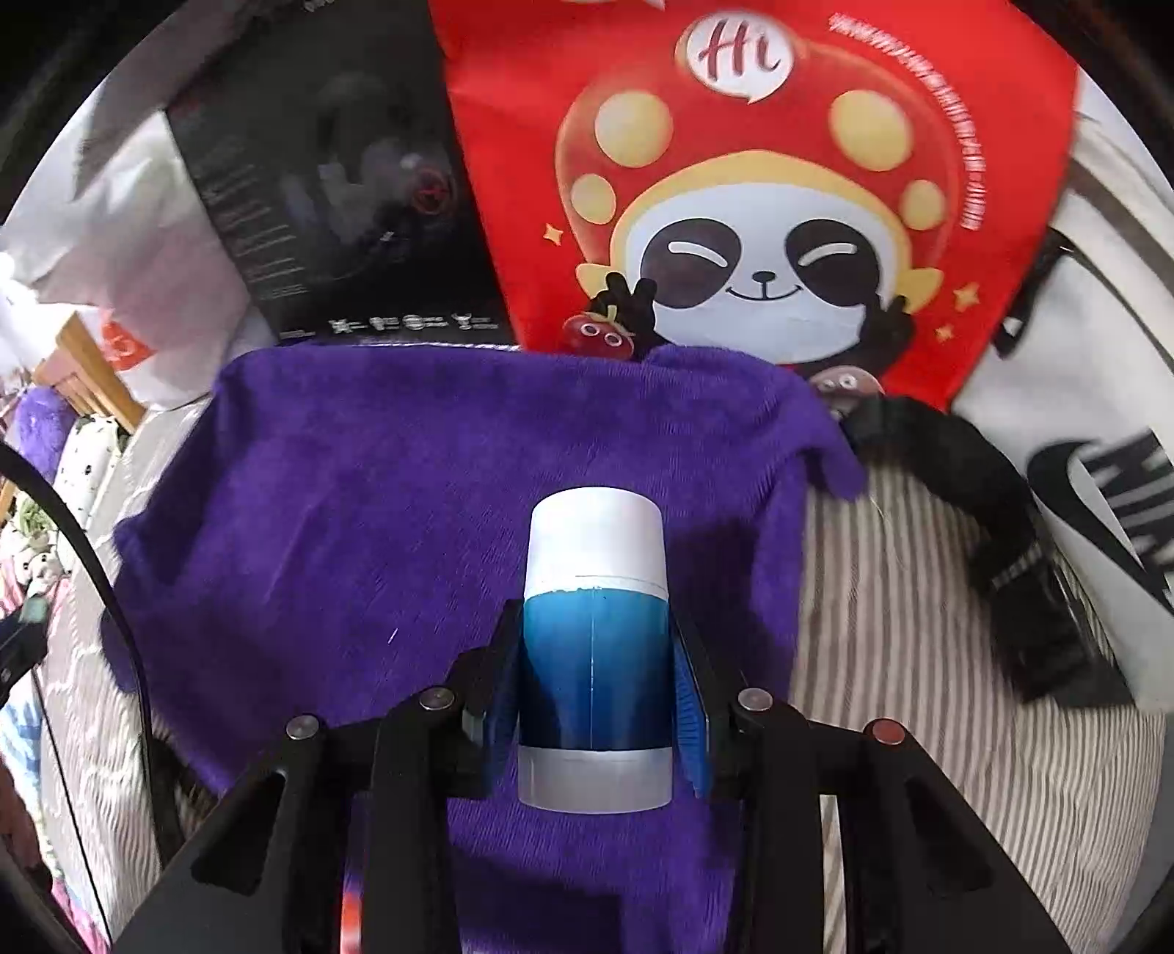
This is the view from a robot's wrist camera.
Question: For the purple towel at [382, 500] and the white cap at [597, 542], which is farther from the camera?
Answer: The purple towel

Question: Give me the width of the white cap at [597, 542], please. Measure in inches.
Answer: About 1.3in

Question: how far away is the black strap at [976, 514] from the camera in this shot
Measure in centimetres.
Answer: About 15.7cm

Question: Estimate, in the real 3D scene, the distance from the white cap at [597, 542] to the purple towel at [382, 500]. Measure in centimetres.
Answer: About 13.3cm

